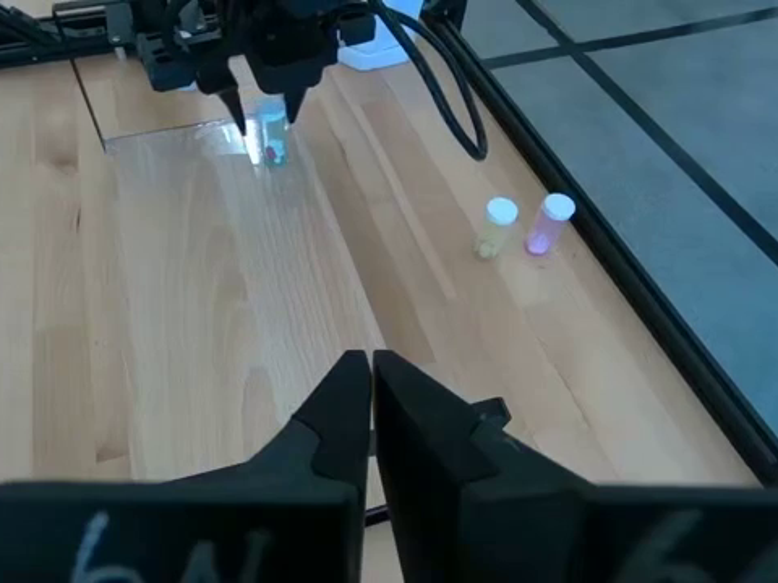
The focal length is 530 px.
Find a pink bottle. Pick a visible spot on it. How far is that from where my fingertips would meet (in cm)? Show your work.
Where the fingertips would meet: pixel (365, 376), depth ≈ 10.9 cm
Pink bottle: pixel (558, 208), depth ≈ 46.7 cm
Forward = object depth - fingertip depth = 46.7 - 10.9 = 35.8 cm
Right of the fingertips ≈ 20.7 cm
Down from the fingertips ≈ -8.9 cm
Total distance = √(forward² + right² + down²) = √(35.8² + 20.7² + (-8.9)²) = 42.3 cm
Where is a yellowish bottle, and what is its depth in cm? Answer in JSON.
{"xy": [500, 211], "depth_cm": 46.3}
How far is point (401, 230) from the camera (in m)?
0.53
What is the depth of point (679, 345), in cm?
44.2
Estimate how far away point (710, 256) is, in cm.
155.8
